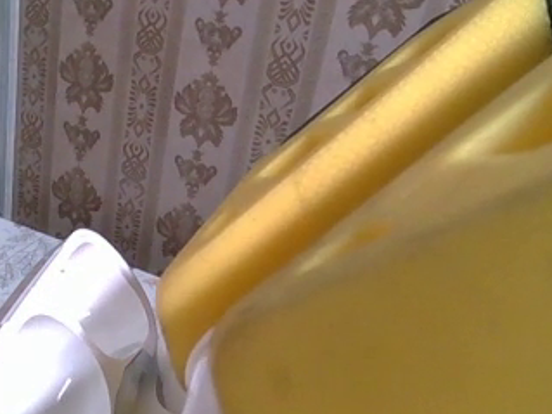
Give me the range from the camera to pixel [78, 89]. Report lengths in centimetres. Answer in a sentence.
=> Pixel [78, 89] is at a depth of 72 centimeters.
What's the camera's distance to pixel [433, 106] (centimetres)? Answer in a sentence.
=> The distance between the lens and pixel [433, 106] is 8 centimeters.
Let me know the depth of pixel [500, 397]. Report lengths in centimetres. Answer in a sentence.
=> Looking through the camera, pixel [500, 397] is about 4 centimeters away.
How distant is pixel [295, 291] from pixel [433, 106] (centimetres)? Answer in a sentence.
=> The Euclidean distance from pixel [433, 106] to pixel [295, 291] measures 4 centimeters.
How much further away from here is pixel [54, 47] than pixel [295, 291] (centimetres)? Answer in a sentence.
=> The depth of pixel [54, 47] minus the depth of pixel [295, 291] comes out to 67 centimeters.
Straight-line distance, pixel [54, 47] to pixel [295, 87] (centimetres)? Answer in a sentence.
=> A straight line from pixel [54, 47] to pixel [295, 87] would be 27 centimeters long.
